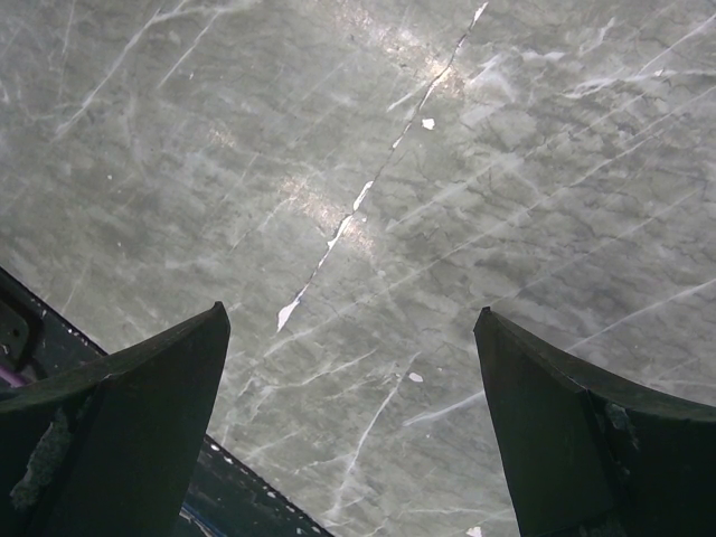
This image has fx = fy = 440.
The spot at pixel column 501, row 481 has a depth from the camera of 25.8cm.
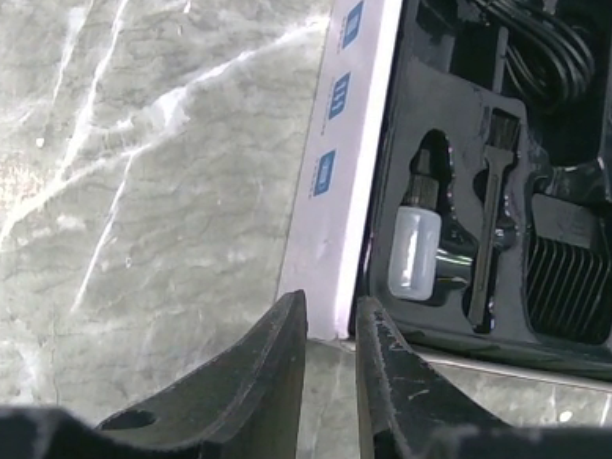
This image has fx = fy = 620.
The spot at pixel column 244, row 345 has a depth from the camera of 10.8cm.
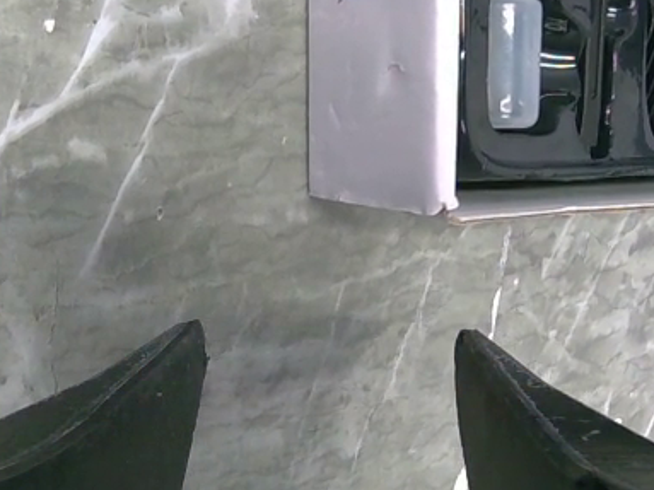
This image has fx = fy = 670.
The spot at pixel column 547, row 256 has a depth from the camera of 25.0cm.
